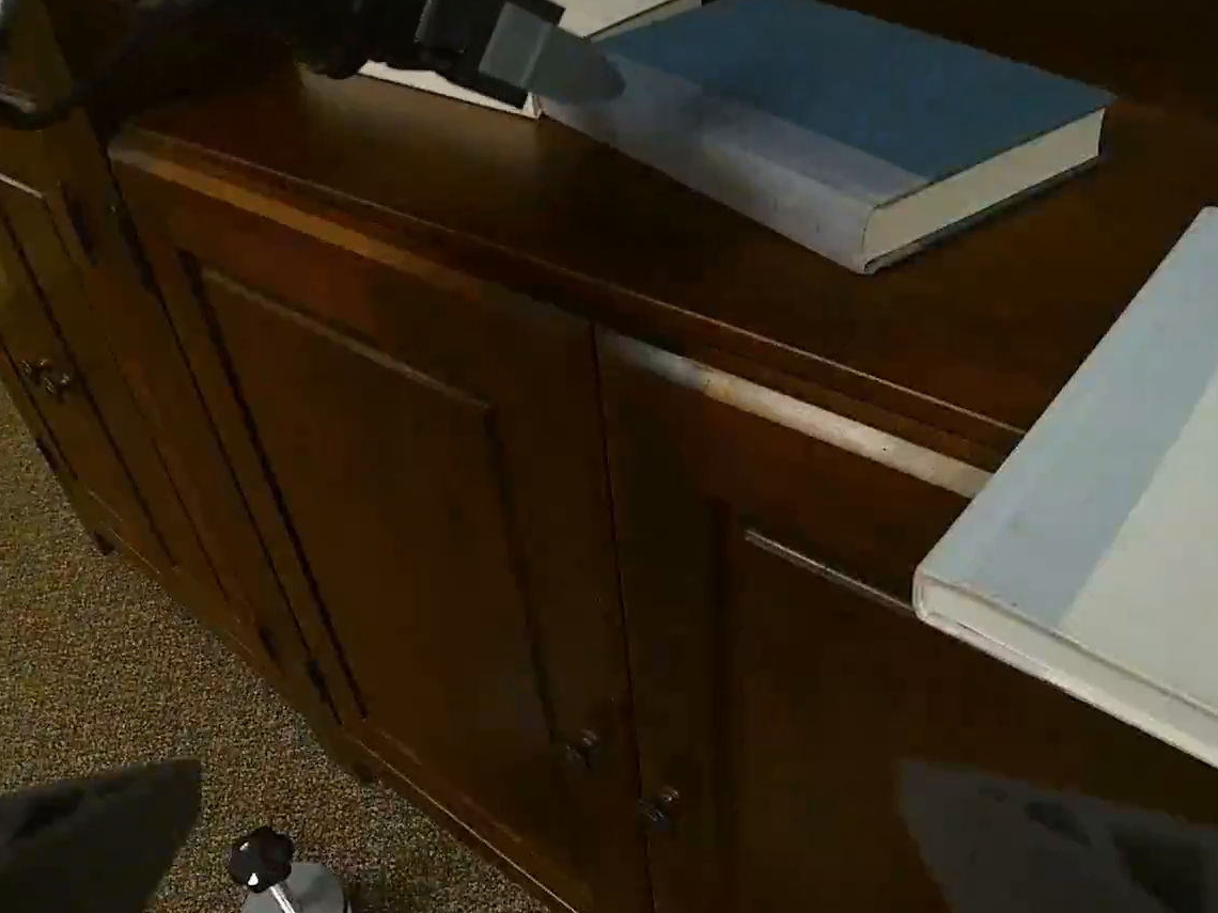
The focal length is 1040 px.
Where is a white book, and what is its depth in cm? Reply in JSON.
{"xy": [609, 2], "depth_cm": 60.5}
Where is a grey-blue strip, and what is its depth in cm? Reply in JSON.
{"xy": [1122, 413], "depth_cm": 30.3}
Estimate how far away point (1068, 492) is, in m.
0.283
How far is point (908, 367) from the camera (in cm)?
36.4
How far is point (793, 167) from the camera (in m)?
0.421
